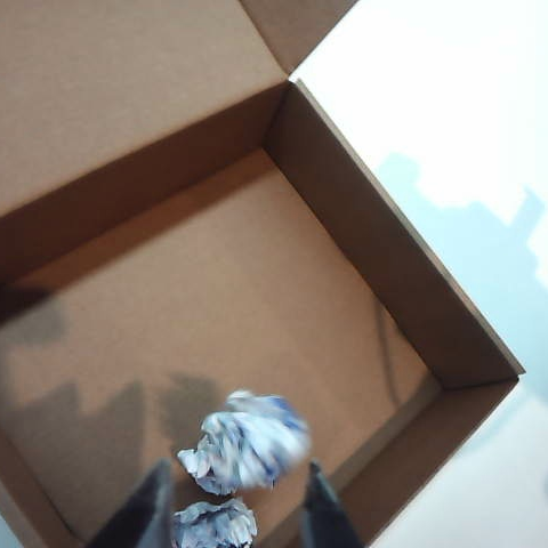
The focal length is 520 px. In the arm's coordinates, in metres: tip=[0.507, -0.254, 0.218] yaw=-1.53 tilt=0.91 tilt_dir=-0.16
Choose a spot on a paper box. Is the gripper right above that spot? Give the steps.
Paper box: pixel (154, 233)
Spot straight below the gripper: (175, 479)
Offset right in the picture ≈ -0.025 m
Offset up in the picture ≈ 0.121 m
Picture right, in the arm's axes = (cos(yaw), sin(yaw)) = (cos(-1.53), sin(-1.53)) = (0.041, -0.999)
Picture up, in the arm's axes = (-sin(yaw), cos(yaw)) = (0.999, 0.041)
Move = offset right × picture right + offset up × picture up = -0.025 × (0.041, -0.999) + 0.121 × (0.999, 0.041) = (0.120, 0.030) m
Target = tip + move = (0.507, -0.254) + (0.120, 0.030) = (0.627, -0.224) m
Distance to move = √(0.120² + 0.030²) = 0.124 m
Lined up (within 0.02 m)? 0.124 ≥ 0.02, so no
